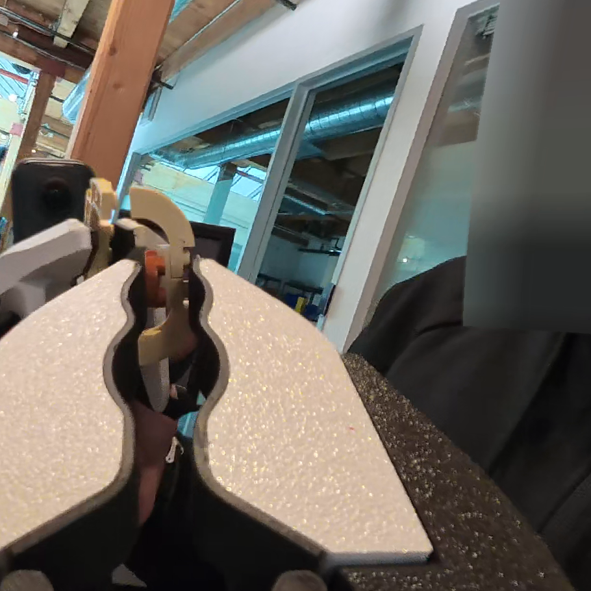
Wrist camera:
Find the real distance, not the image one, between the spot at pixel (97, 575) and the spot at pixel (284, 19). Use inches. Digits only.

166.6

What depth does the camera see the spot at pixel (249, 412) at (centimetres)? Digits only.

8.2

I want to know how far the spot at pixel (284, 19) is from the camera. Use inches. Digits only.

150.4

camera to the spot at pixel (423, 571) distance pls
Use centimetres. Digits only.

6.6

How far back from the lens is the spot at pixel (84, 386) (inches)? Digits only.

3.1

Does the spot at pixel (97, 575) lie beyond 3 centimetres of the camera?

yep

